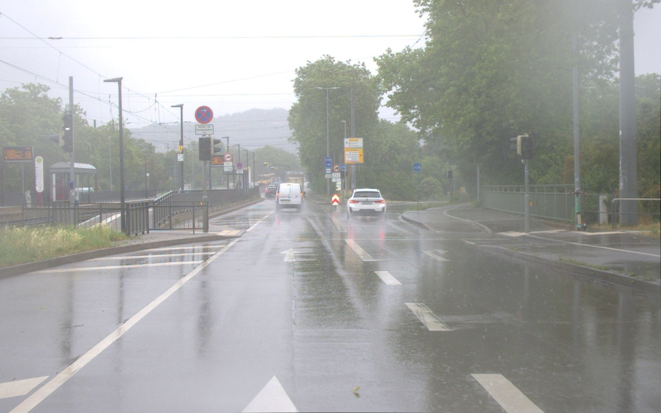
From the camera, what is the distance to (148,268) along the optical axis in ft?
72.0

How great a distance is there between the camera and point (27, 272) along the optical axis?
19621mm

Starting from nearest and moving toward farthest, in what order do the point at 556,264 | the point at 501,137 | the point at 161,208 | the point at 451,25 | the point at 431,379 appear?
the point at 431,379, the point at 556,264, the point at 161,208, the point at 501,137, the point at 451,25

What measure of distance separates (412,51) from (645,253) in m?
45.0

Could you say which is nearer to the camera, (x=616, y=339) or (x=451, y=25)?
(x=616, y=339)

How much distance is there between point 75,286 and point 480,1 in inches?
1935

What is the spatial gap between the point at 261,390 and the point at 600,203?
29181 millimetres

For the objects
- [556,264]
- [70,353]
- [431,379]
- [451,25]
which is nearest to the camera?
[431,379]

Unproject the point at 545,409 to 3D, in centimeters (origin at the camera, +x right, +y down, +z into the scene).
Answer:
(150, 142, 816)

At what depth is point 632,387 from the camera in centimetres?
929

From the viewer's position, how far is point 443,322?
1377cm

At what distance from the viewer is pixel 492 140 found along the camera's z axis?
65.3m

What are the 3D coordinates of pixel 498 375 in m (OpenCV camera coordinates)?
(1.42, 1.44, 9.86)

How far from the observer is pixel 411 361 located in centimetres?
1032

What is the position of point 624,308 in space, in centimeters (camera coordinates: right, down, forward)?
(929, 330, 3696)

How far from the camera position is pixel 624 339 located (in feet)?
121

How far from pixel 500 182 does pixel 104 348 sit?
5806 cm

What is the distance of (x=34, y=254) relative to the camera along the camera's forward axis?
70.2ft

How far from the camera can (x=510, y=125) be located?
64990mm

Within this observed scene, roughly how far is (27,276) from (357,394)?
12.1 meters

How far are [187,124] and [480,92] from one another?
110 feet

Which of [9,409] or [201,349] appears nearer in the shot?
[9,409]

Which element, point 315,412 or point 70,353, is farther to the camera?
point 70,353
